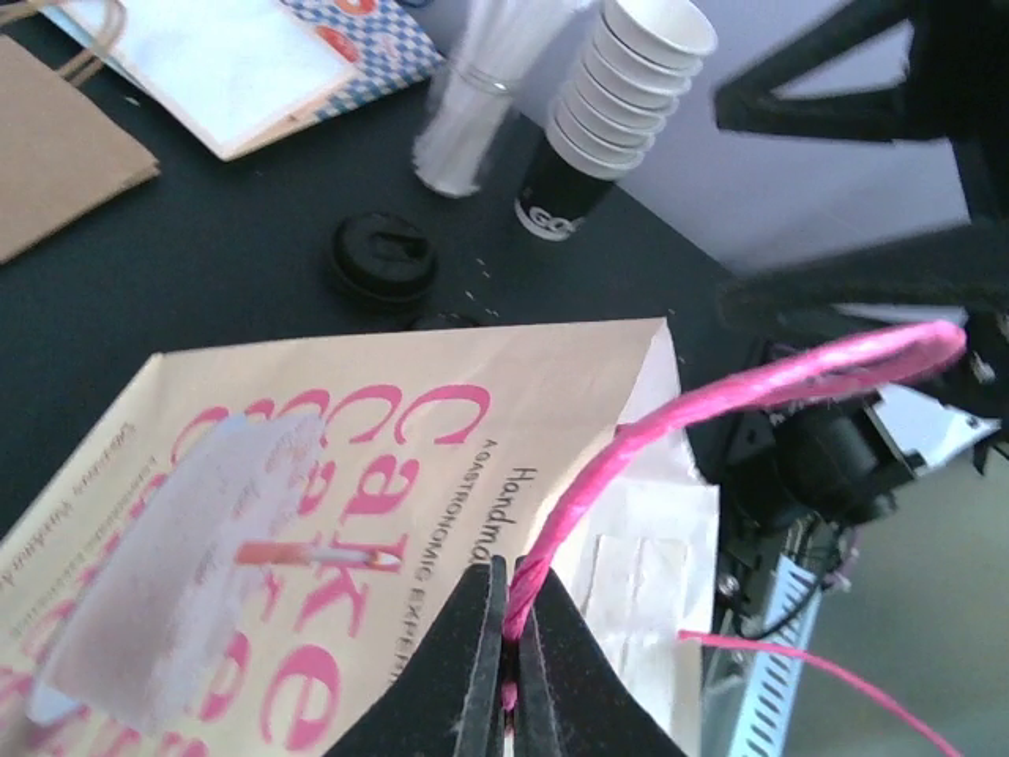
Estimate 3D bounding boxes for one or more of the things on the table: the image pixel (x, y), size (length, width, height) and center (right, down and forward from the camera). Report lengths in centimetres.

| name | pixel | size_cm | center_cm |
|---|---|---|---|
| black round lid | [383, 261] | [7.6, 7.3, 3.1] | [-9.6, -8.8, 48.5] |

